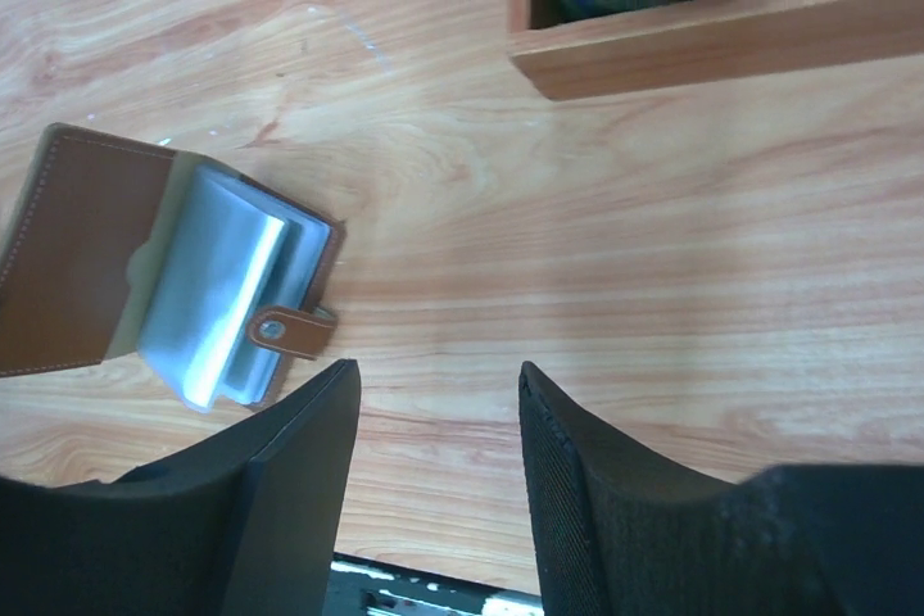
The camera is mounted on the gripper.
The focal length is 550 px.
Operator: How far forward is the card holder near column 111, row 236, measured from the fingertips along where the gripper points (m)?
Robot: 0.081 m.
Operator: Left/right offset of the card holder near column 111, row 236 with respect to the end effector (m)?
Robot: Left by 0.133 m.
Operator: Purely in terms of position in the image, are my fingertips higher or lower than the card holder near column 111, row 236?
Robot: Lower.
